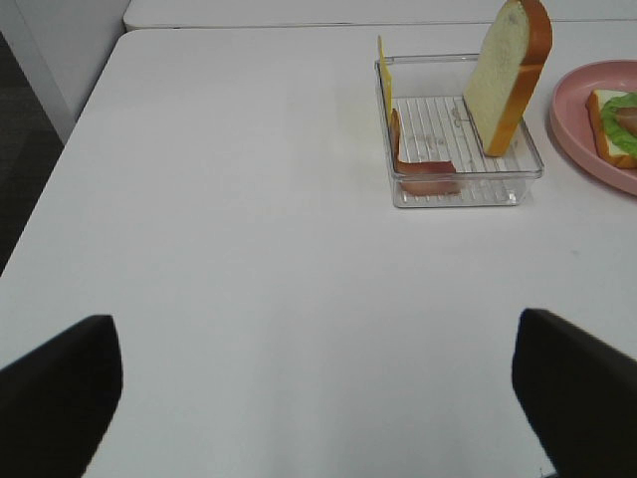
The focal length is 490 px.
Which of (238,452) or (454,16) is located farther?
(454,16)

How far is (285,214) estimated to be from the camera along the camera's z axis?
0.465m

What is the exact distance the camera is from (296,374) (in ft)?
1.188

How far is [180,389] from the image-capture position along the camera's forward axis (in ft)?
1.171

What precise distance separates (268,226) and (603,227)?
0.305m

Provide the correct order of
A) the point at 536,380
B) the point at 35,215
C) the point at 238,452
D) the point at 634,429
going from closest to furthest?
the point at 634,429 < the point at 536,380 < the point at 238,452 < the point at 35,215

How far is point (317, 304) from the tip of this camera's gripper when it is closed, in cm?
28.3

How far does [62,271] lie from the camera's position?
42.6cm

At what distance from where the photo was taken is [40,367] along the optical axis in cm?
9.0

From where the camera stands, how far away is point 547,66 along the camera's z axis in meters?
0.614

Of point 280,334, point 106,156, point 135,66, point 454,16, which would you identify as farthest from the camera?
point 454,16

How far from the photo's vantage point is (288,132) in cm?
54.1

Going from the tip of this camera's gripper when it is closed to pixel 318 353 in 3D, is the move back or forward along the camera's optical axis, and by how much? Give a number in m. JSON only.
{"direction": "forward", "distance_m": 0.252}

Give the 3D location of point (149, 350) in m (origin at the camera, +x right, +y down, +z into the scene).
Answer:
(-0.127, 0.102, 0.377)

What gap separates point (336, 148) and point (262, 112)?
0.344ft

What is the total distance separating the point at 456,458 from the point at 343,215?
221mm

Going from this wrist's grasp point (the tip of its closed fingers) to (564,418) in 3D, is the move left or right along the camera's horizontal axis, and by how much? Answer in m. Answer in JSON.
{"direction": "right", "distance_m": 0.051}

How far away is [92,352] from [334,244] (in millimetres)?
341

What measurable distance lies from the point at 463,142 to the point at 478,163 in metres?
0.034

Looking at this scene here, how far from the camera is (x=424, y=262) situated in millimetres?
427

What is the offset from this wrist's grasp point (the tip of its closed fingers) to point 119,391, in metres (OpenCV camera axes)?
(-0.048, 0.011, 0.000)

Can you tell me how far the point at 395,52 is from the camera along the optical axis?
639 millimetres

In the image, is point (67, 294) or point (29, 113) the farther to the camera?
point (29, 113)

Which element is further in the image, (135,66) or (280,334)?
(135,66)

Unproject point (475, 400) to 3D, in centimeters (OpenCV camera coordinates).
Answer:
(11.2, 12.9, 34.9)

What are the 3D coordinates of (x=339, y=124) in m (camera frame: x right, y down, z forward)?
(0.026, -0.103, 0.549)

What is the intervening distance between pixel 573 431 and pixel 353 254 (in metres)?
0.336
